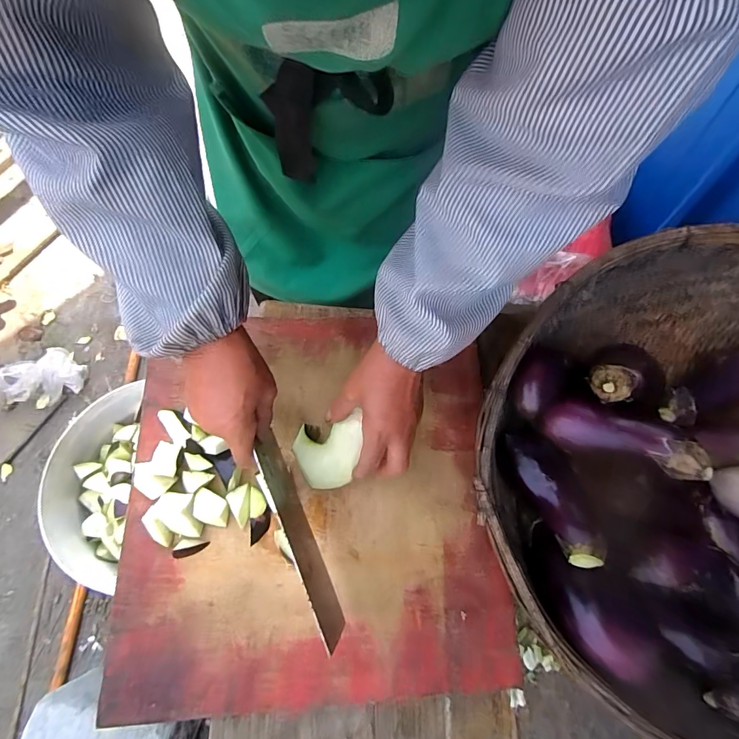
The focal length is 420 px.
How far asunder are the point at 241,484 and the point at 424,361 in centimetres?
24.1

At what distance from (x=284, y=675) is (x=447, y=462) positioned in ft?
0.86

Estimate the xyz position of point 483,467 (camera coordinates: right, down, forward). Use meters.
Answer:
(0.106, 0.091, 0.385)

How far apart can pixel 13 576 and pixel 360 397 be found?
1028mm

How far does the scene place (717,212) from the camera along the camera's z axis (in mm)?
694

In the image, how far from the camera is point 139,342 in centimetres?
32.5

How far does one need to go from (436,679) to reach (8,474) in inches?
43.44

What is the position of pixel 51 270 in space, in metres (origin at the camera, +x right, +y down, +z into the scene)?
(-0.925, -0.286, 1.212)

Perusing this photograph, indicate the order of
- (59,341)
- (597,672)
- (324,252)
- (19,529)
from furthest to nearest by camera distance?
1. (59,341)
2. (19,529)
3. (324,252)
4. (597,672)

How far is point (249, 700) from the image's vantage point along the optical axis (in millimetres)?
384

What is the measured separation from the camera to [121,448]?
672 mm

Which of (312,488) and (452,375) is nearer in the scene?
(312,488)

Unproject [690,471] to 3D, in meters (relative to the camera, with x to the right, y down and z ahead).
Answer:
(0.280, 0.089, 0.362)

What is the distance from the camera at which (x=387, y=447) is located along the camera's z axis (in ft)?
1.32

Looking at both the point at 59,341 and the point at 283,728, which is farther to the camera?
the point at 59,341

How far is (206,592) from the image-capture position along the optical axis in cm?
41.0

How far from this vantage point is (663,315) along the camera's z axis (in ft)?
1.75

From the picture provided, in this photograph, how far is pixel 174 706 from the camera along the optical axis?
38.0 centimetres

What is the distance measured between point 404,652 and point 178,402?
1.155ft

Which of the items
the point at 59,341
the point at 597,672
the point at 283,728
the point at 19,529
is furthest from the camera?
the point at 59,341

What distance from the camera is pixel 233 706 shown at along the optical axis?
1.252 feet

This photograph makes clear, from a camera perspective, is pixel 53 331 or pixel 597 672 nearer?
pixel 597 672

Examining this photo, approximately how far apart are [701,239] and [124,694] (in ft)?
2.36
